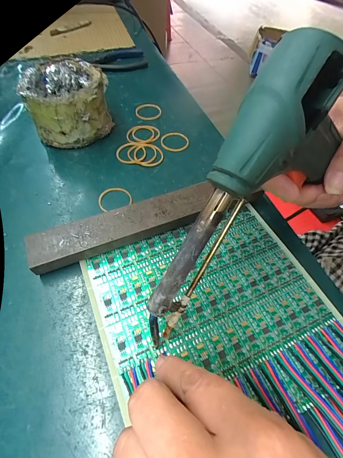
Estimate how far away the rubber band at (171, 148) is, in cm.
29.1
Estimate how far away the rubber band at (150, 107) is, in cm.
32.3
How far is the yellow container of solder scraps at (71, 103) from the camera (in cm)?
27.6
